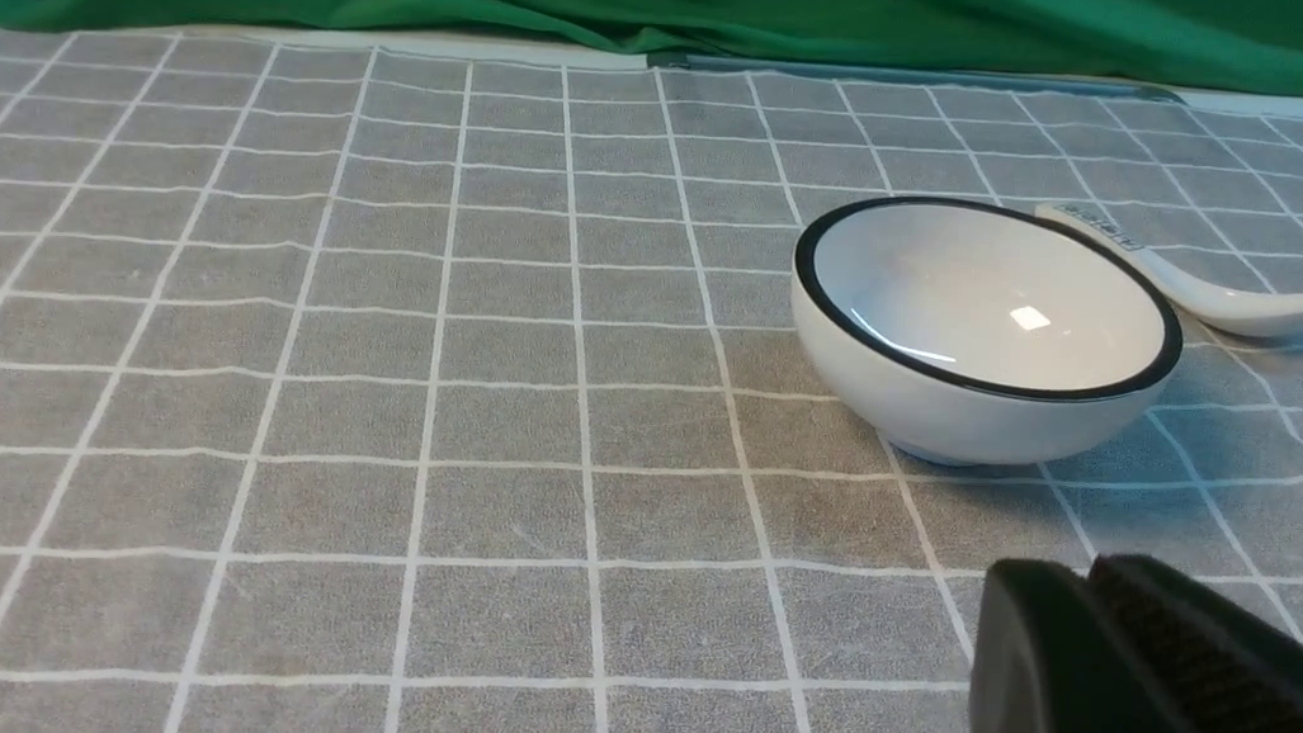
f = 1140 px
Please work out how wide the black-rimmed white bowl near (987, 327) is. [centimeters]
11.1 cm
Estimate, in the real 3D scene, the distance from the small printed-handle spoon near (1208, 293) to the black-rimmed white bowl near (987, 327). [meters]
0.123 m
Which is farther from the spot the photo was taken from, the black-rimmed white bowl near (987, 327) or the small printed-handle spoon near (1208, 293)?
The small printed-handle spoon
